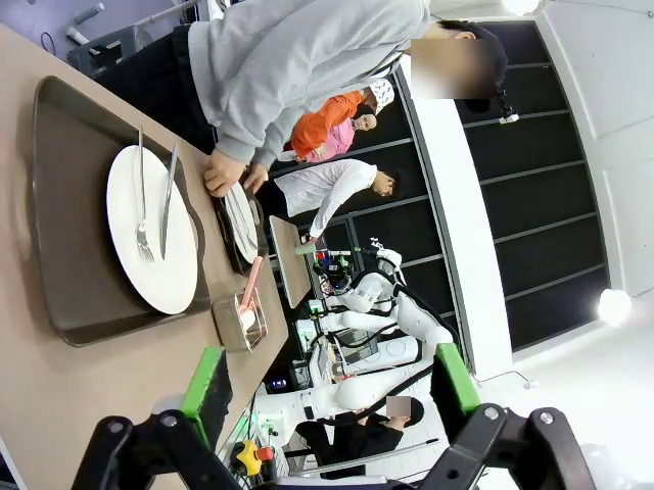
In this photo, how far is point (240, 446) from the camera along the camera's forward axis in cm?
89.7

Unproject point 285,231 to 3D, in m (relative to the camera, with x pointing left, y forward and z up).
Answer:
(0.280, 2.584, 0.136)

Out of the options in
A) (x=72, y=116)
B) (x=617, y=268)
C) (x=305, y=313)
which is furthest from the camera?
(x=617, y=268)

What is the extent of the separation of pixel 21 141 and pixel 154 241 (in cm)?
26.5

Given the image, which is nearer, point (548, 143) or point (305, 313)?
point (305, 313)

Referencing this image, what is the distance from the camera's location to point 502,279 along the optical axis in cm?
454.7

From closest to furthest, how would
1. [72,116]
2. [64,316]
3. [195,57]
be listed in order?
1. [64,316]
2. [72,116]
3. [195,57]

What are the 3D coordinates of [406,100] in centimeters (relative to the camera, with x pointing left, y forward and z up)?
(-106.5, 457.4, 198.9)

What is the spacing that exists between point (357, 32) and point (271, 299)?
0.86m

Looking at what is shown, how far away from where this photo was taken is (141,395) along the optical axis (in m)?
0.39

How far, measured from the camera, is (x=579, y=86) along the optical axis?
3975 millimetres

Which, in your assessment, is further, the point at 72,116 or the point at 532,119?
the point at 532,119

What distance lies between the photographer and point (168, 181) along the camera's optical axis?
0.59 m

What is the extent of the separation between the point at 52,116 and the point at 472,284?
15.763ft

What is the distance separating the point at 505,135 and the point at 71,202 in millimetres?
5146

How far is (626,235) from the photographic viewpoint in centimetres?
388.1

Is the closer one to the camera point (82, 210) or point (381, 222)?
point (82, 210)

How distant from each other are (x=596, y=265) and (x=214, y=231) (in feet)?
18.30

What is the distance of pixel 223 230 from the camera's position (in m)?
0.90

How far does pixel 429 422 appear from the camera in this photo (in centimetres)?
396.9

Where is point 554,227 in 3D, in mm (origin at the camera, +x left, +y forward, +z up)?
(-3159, 4465, 326)

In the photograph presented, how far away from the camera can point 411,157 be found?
4618 millimetres

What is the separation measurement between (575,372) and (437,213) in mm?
2784
